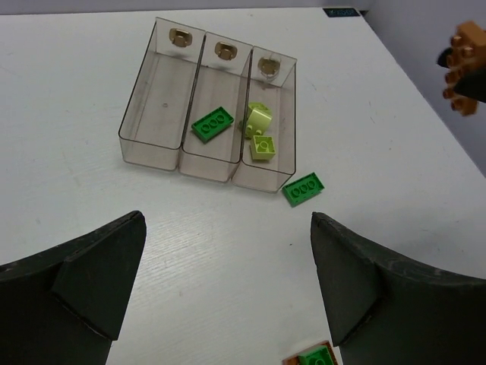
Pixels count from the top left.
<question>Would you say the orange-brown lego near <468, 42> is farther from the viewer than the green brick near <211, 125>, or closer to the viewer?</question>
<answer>closer</answer>
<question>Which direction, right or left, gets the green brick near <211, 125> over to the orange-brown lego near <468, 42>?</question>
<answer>right</answer>
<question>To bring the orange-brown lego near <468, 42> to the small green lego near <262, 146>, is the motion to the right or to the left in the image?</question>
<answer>left</answer>
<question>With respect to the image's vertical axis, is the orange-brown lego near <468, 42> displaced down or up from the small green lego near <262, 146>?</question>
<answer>up</answer>
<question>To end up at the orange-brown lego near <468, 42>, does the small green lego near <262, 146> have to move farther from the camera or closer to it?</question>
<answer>closer</answer>
